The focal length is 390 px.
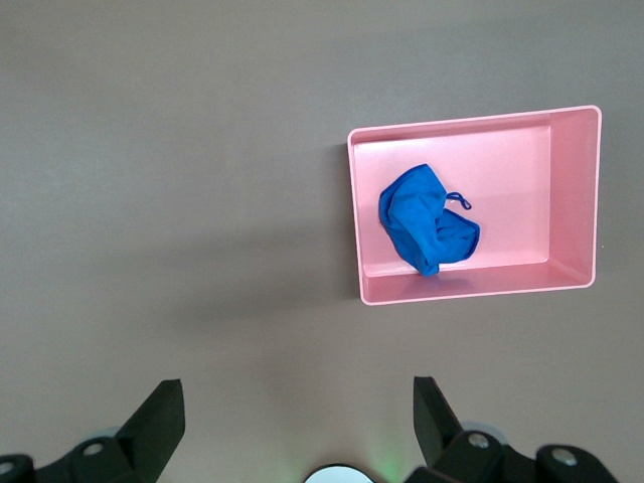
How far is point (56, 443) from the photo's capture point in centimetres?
73.2

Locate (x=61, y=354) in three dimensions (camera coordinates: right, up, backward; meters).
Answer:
(-0.472, -0.201, -0.693)

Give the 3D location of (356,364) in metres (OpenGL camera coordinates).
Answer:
(0.056, -0.211, -0.675)

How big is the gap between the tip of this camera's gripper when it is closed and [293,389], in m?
0.56

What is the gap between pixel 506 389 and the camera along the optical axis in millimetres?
674

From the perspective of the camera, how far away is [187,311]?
2.186 ft

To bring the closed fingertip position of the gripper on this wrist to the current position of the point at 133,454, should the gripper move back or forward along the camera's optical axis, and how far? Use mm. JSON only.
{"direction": "back", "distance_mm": 51}

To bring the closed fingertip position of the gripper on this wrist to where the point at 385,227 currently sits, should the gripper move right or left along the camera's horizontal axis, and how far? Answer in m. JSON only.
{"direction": "right", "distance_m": 0.107}

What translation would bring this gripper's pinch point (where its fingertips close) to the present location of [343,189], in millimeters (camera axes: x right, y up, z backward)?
(41, 144, -450)

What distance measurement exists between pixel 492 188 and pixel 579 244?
143 mm

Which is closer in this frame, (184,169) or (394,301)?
(394,301)

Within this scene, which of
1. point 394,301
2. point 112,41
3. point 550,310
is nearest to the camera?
point 394,301

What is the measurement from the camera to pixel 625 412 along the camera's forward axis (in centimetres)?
67.4

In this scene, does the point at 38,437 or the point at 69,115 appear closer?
the point at 69,115

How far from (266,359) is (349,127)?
1.360 ft

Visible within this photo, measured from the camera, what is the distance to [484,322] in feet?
2.13

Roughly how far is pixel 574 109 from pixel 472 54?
0.547 ft

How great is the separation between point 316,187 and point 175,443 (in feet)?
1.65

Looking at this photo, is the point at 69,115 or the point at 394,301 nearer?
the point at 394,301

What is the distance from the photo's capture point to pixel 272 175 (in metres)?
0.61

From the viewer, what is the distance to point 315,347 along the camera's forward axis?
2.203ft

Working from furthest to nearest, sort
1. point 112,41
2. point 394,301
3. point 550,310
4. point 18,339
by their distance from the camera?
point 18,339, point 550,310, point 112,41, point 394,301

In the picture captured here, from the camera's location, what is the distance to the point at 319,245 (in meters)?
0.63

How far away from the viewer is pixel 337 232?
62.9 cm

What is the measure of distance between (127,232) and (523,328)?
26.80 inches

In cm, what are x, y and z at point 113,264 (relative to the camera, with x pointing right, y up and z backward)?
(-35.7, -3.6, -65.4)

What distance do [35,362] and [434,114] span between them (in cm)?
81.0
